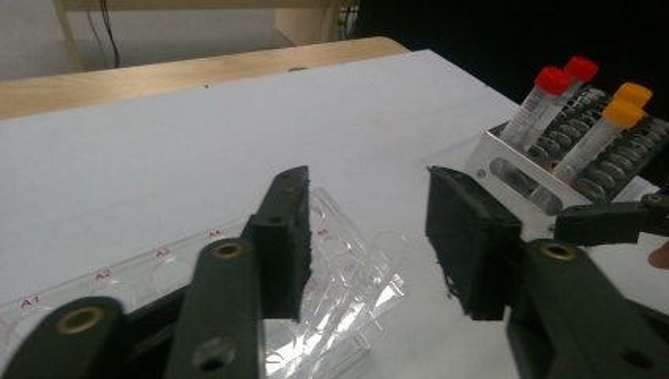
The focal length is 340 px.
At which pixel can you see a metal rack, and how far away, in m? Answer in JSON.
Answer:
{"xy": [545, 169], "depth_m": 0.262}

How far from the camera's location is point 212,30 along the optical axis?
2.021 meters

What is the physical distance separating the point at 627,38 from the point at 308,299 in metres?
0.961

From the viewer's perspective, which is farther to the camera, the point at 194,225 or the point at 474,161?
the point at 474,161

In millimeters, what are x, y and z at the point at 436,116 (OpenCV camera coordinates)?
(131, -94, 438)

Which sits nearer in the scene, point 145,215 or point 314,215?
point 314,215

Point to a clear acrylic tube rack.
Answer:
(347, 273)

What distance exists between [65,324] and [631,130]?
17.77 inches

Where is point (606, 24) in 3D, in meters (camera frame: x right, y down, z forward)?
(0.617, -0.373, 0.769)

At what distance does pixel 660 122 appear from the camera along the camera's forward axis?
36.7 centimetres

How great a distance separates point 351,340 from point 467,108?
36.9 centimetres

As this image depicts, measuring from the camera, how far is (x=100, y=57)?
1.442m

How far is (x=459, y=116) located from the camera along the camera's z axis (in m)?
0.450

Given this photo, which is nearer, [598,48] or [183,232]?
[183,232]

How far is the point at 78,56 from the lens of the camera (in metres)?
1.334

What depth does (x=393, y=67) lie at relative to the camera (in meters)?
0.521

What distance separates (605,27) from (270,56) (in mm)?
776

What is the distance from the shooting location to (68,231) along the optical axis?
230mm

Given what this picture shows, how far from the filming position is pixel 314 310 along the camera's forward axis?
0.500 feet
